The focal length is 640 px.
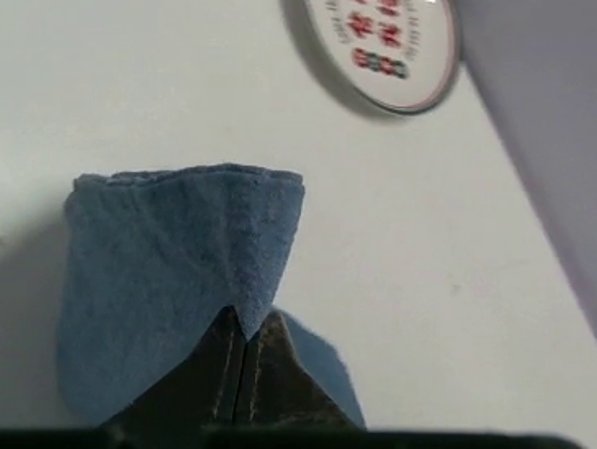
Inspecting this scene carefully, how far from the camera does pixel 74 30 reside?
41.9 centimetres

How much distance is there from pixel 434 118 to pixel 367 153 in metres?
0.106

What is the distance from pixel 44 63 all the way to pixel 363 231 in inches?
11.14

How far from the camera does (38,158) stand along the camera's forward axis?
0.389 m

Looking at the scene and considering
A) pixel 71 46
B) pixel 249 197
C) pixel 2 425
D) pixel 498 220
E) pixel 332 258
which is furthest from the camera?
pixel 498 220

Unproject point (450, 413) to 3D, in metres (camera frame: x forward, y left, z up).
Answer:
(0.580, -0.138, -0.172)

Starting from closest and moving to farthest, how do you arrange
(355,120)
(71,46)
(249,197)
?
(249,197) → (71,46) → (355,120)

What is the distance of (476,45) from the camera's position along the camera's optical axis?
671mm

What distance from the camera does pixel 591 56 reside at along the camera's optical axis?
609 millimetres

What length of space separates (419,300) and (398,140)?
0.485 ft

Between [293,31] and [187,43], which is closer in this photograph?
[187,43]

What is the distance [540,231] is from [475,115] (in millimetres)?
153

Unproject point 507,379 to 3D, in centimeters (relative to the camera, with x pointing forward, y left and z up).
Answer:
(64.1, -20.9, -15.5)

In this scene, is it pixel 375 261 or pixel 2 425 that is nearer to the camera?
pixel 2 425

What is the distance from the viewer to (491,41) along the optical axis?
659 mm

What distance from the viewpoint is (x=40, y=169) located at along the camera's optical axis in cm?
38.9

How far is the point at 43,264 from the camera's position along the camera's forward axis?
0.380m

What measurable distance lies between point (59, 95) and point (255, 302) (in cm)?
31.2

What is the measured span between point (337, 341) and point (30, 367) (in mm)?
239

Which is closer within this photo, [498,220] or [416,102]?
[416,102]

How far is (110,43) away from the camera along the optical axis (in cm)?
43.4

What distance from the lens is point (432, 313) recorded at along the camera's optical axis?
0.588 metres

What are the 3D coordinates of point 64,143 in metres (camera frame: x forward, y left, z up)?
(0.402, 0.148, 0.051)
